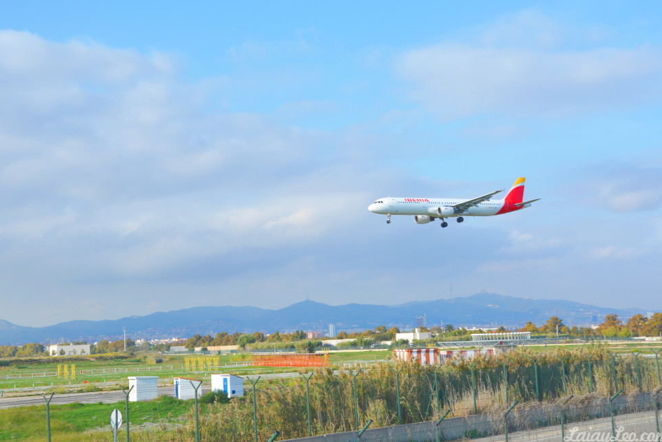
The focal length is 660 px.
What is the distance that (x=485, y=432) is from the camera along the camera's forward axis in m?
23.9

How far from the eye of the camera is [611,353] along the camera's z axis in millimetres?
35317

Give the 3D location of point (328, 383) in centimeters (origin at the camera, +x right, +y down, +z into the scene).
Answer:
(-7, 547, 2237)

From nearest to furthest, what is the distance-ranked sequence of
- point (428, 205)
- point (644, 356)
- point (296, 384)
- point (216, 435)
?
point (216, 435), point (296, 384), point (644, 356), point (428, 205)

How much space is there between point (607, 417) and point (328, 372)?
488 inches

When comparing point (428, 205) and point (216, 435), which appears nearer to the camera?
point (216, 435)

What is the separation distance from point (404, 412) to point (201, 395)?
61.1 feet

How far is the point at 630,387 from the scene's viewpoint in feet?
100.0

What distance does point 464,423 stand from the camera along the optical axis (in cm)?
2346

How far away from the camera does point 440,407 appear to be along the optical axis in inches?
972

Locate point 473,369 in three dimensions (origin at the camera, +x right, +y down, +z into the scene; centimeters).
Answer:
(549, 569, 2550)

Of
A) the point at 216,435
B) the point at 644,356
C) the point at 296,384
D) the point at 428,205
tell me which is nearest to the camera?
the point at 216,435

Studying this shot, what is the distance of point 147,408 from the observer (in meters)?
36.1

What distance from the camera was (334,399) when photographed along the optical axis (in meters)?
22.2

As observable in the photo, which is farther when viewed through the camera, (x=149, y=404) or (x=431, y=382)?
(x=149, y=404)

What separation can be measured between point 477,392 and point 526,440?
4.30m

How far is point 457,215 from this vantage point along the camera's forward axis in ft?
211

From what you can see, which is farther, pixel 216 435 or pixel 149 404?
pixel 149 404

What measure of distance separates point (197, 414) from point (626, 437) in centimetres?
1241

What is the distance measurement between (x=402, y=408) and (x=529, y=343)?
51.4 m

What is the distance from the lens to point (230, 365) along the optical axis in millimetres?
79672

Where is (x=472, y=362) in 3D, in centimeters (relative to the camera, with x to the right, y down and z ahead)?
(581, 582, 2724)

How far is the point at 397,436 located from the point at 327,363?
28.1 metres
